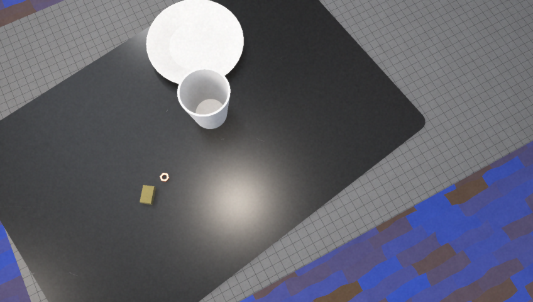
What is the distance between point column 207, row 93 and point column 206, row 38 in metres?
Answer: about 0.117 metres
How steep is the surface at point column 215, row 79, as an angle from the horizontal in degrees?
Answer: about 82 deg
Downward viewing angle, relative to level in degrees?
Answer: about 74 deg
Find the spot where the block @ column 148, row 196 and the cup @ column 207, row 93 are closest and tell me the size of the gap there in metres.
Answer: about 0.124 metres
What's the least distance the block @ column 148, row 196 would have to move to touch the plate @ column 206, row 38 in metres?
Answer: about 0.178 metres
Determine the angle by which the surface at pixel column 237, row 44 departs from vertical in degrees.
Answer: about 68 deg
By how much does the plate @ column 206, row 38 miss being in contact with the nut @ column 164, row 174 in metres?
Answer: about 0.153 metres
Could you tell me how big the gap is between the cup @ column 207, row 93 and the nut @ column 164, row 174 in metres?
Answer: about 0.096 metres
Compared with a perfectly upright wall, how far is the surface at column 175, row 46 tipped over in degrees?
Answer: about 90 deg
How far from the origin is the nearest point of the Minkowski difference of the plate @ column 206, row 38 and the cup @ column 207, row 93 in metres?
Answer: about 0.015 metres
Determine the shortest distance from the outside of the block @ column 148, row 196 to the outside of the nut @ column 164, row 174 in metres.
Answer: about 0.014 metres
